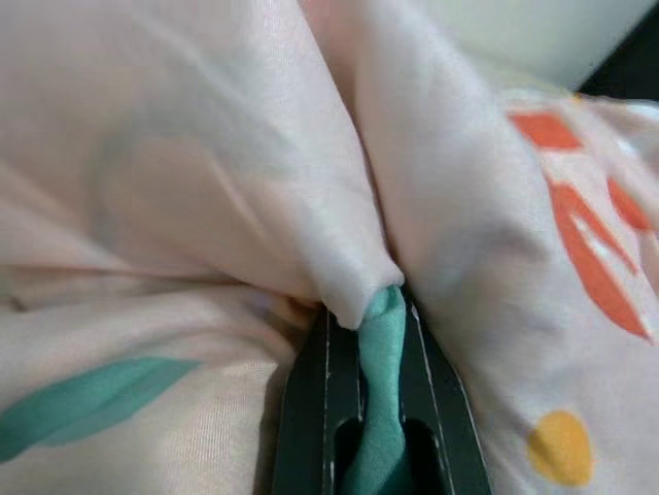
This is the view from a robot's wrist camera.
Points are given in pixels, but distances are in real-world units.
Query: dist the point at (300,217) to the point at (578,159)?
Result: 10.7 centimeters
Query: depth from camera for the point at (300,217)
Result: 7.1 centimeters
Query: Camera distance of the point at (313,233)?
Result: 7.1 centimeters
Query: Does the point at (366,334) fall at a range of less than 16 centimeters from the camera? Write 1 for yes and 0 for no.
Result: 1
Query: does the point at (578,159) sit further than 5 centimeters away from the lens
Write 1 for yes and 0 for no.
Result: 1
